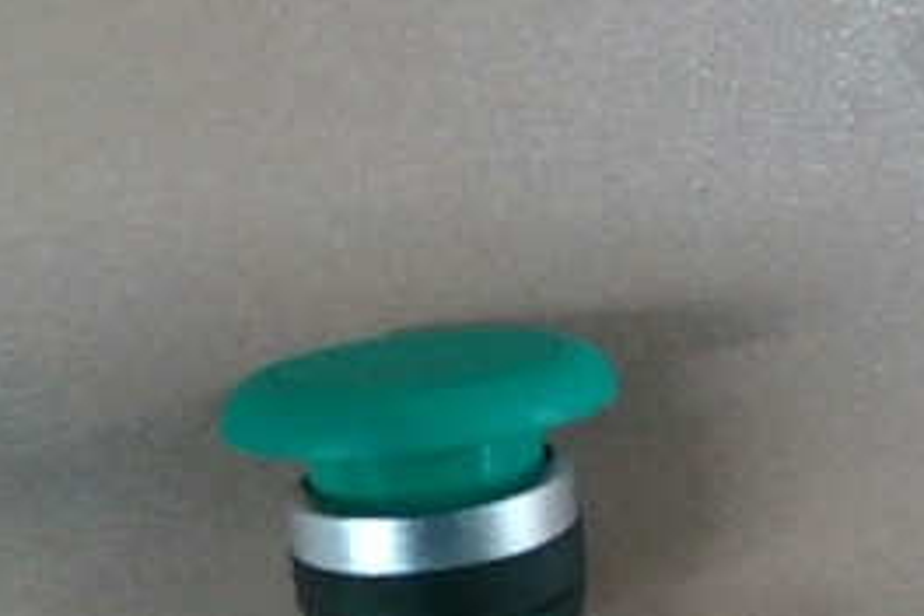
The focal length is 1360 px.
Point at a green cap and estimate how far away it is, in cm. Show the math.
Position in the image: (407, 421)
Opposite edges: (234, 447), (615, 393)
Apparent size = √((615 − 234)² + (447 − 393)²) = 385 px
Actual size ≈ 3.7 cm
Distance from the camera = focal length × actual size ÷ apparent size = 1360 × 3.7 ÷ 385 = 13.1 cm
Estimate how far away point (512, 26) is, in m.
0.15
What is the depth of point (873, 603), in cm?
15.7
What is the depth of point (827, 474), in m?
0.15
